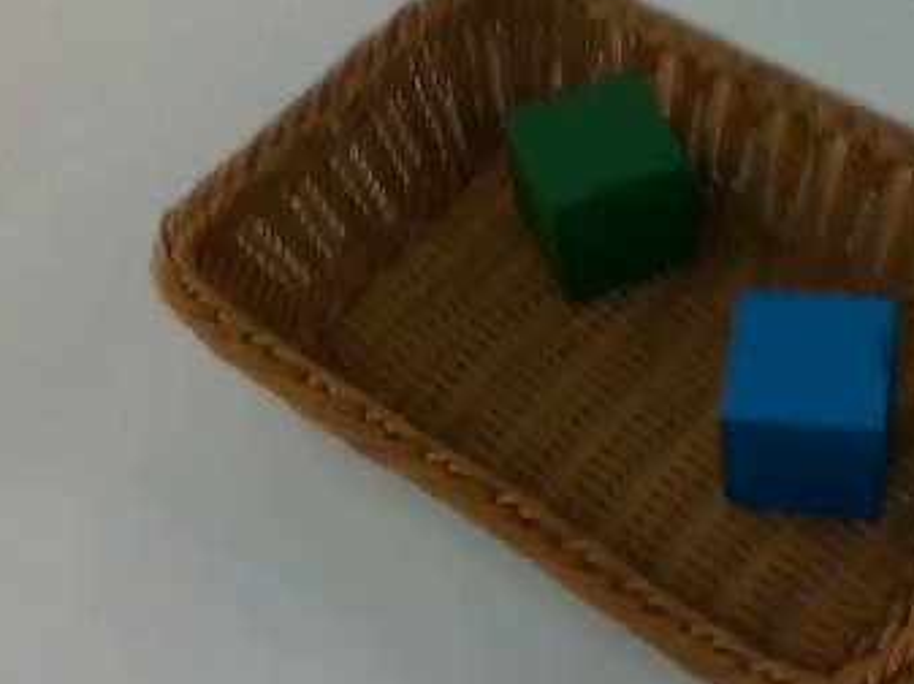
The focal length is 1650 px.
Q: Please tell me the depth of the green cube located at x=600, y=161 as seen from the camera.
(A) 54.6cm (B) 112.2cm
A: A
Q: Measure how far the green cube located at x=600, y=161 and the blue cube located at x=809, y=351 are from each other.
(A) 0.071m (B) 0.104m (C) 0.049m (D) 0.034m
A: B
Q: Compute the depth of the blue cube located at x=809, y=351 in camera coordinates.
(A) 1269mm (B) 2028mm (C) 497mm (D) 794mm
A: C
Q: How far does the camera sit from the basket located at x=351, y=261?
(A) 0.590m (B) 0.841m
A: A
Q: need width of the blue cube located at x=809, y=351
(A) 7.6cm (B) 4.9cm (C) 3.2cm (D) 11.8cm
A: B
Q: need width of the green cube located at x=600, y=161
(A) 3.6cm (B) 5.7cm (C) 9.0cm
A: B
